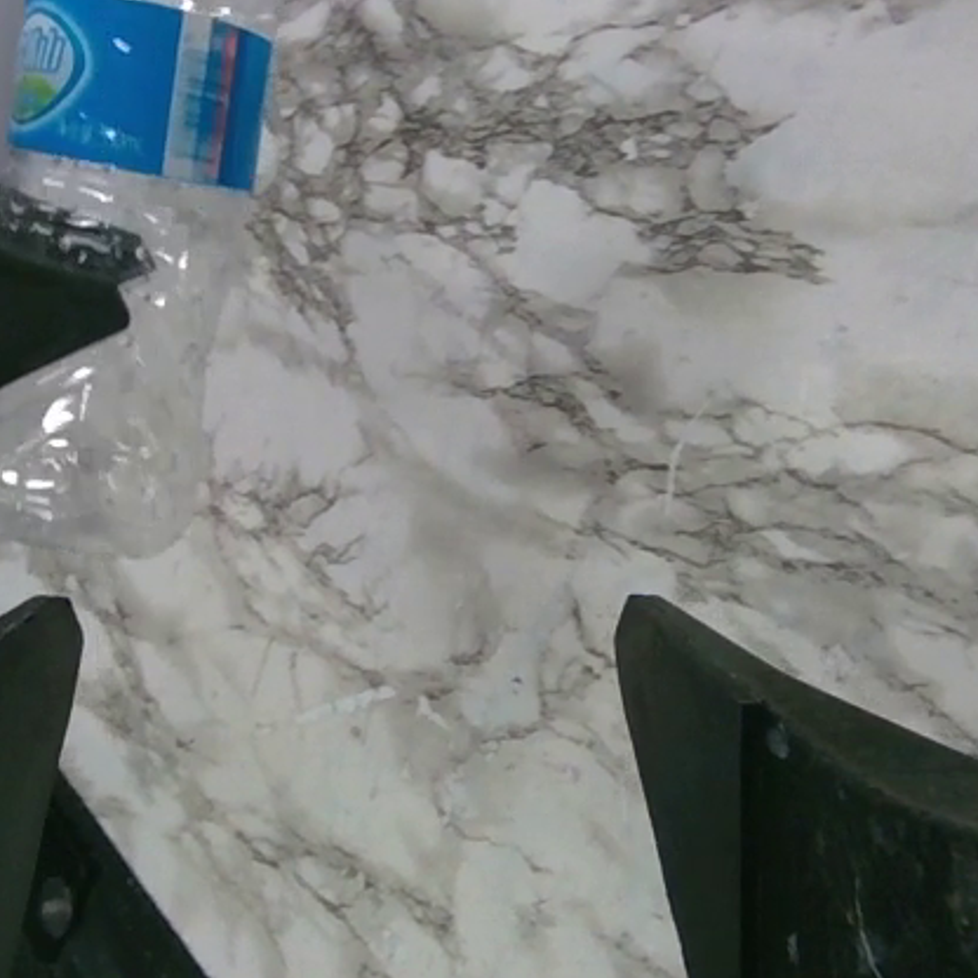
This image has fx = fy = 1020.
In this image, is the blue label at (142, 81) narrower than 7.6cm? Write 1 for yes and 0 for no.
1
